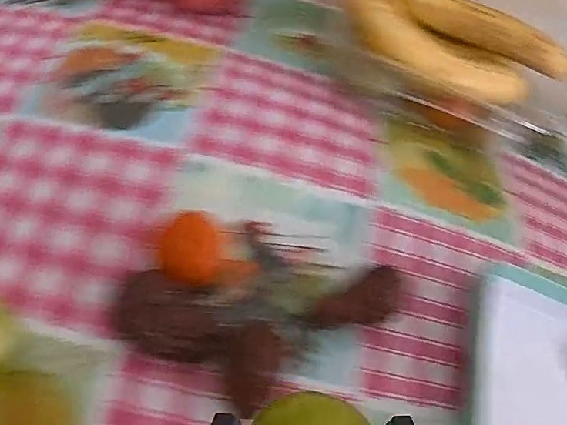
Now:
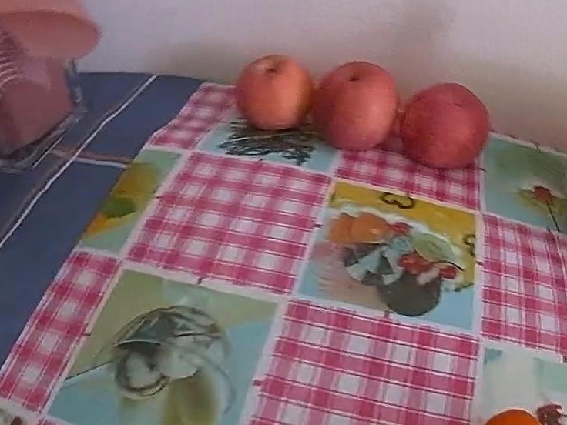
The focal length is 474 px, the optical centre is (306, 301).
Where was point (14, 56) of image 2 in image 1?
out of view
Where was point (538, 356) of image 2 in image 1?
[248, 173]
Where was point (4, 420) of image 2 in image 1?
out of view
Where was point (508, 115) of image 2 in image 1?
out of view
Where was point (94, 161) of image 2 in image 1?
out of view
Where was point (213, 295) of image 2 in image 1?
out of view
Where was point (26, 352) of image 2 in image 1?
out of view
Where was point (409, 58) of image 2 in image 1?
out of view
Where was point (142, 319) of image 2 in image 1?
out of view
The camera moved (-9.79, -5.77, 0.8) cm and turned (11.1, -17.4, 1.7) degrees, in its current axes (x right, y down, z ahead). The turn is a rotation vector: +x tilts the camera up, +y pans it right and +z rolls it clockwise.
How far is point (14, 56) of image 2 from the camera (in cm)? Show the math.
Match in image 1: out of view, so can't triangulate
Estimated depth ≈ 27.3 cm
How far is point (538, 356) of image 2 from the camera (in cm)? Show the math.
Match in image 1: (248, 173)
Lens distortion: too large to triangulate
Estimated depth ≈ 27.5 cm
